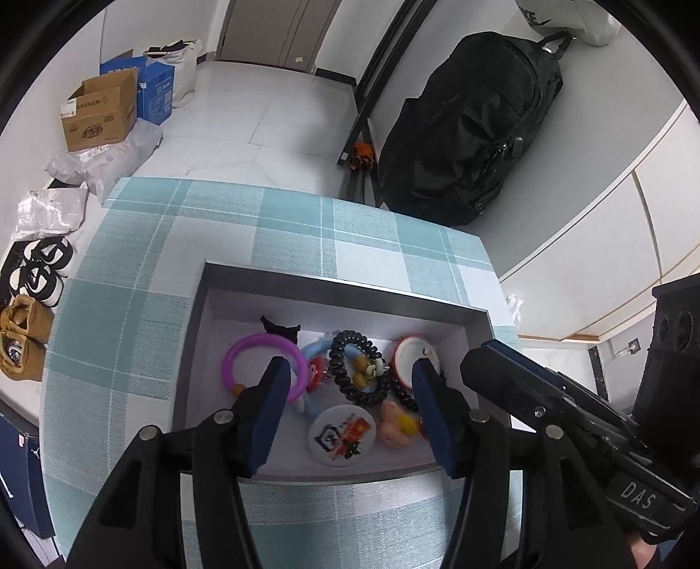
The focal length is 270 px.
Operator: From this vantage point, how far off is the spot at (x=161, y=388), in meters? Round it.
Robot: Approx. 0.13 meters
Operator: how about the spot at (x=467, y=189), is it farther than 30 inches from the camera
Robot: No
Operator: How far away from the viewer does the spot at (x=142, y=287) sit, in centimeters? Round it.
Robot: Approx. 15 centimeters
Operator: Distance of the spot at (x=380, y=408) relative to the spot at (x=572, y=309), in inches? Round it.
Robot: Approx. 30 inches
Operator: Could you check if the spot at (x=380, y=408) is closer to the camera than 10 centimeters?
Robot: No
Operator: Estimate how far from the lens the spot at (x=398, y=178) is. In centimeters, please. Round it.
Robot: Approx. 46 centimeters
